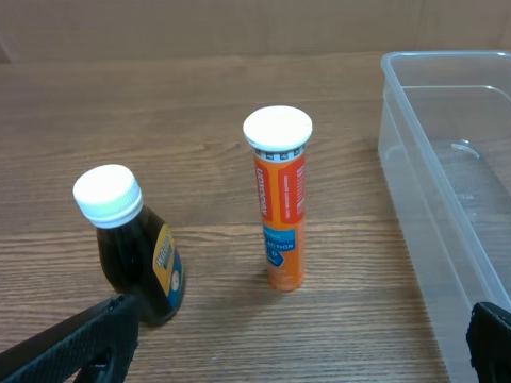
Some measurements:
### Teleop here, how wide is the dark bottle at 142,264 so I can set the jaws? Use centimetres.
About 4.3 centimetres.

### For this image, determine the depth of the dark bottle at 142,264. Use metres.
About 0.196 metres from the camera.

